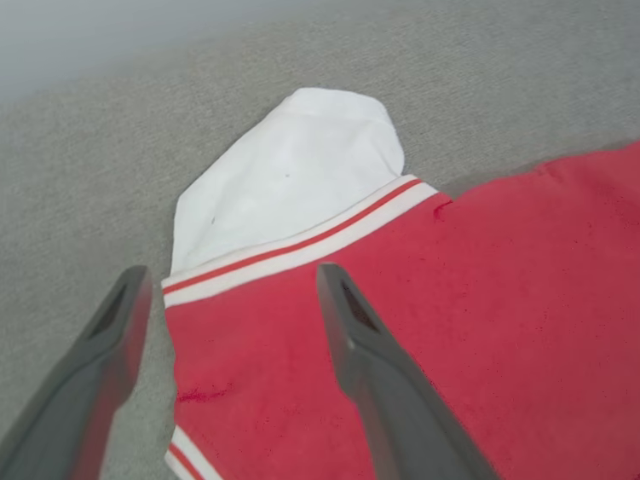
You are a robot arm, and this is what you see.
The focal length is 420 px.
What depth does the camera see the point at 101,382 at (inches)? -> roughly 2.7 in
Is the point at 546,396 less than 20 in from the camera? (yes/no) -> yes
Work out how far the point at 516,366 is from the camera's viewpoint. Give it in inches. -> roughly 10.5 in
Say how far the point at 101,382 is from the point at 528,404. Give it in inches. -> roughly 10.0 in
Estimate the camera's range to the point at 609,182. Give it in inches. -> roughly 12.7 in
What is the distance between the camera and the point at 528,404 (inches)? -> roughly 10.4 in
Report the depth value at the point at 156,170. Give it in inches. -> roughly 10.1 in
